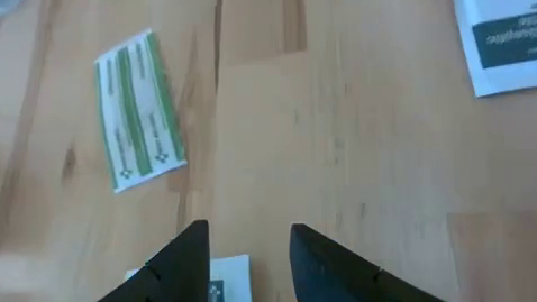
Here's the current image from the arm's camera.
[request] If you listed the objects in the order a Hebrew reader scans a line, which comes first, the white packet seen at (515, 5) or the greenish-white strip packet seen at (138, 119)?
[reply] The white packet.
[request] If the greenish-white strip packet seen at (138, 119) and the white packet seen at (515, 5) were packed into a tray keeping their left-to-right order from the photo, which end would the greenish-white strip packet seen at (138, 119) go in, left or right?
[reply] Left.
